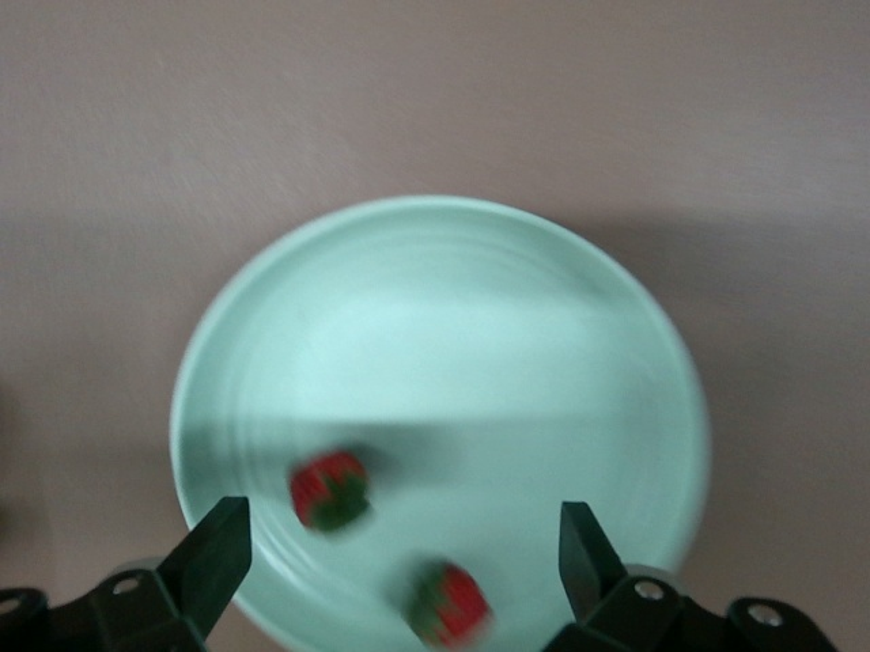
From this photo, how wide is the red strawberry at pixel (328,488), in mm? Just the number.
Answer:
30
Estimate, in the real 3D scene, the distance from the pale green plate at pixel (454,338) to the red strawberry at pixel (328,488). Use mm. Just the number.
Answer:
77
